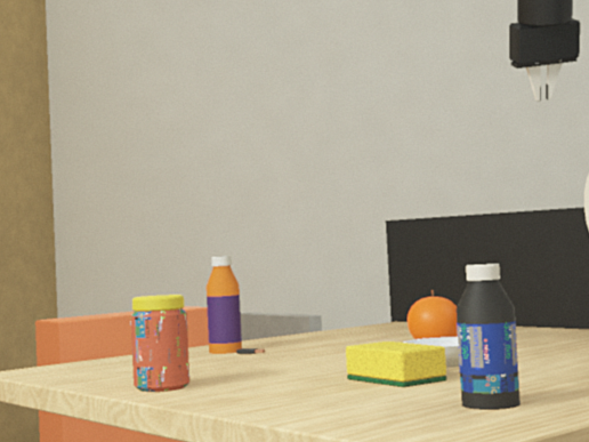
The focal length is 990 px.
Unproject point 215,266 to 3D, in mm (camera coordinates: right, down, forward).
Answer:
(-119, 69, 1486)

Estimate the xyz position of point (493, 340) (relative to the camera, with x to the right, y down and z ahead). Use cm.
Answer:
(18.0, 10.8, 90.5)

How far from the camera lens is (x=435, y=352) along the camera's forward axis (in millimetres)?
1086

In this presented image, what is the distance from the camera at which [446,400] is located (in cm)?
96.8

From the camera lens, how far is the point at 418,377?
1070 mm

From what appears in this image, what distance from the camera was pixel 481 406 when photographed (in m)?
0.908

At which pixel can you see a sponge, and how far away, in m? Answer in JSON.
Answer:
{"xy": [396, 363], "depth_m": 1.066}

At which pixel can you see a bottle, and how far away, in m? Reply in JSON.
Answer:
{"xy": [487, 343], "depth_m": 0.906}

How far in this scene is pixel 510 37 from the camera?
1.386 meters

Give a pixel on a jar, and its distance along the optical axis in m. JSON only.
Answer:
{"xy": [160, 343], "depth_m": 1.102}

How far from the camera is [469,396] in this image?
0.915m

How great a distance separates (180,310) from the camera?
3.692 ft

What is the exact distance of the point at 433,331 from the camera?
4.613 feet
